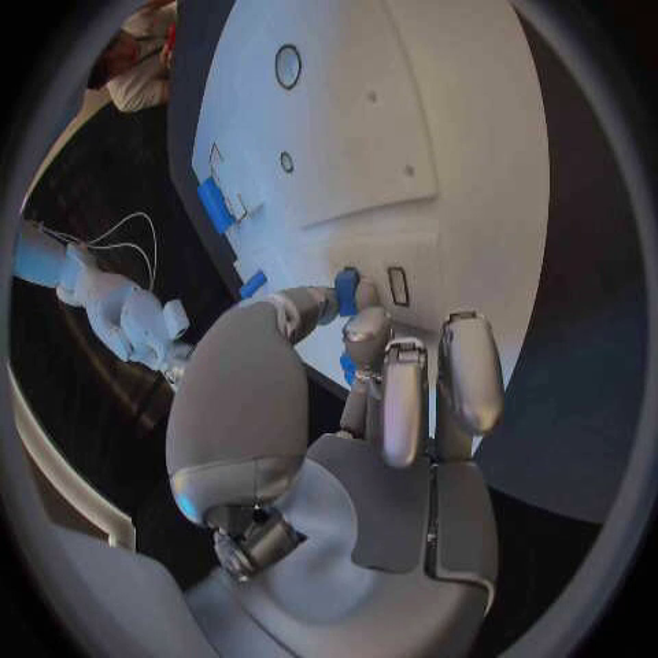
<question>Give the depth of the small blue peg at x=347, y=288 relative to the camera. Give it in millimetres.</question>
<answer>approximately 123 millimetres</answer>
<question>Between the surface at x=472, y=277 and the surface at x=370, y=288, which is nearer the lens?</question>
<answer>the surface at x=472, y=277</answer>
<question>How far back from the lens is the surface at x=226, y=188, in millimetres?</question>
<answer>approximately 162 millimetres</answer>
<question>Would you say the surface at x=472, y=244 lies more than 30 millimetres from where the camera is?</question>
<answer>yes</answer>
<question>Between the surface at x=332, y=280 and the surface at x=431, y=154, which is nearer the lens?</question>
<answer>the surface at x=431, y=154</answer>
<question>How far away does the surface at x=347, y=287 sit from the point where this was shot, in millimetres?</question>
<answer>approximately 123 millimetres</answer>
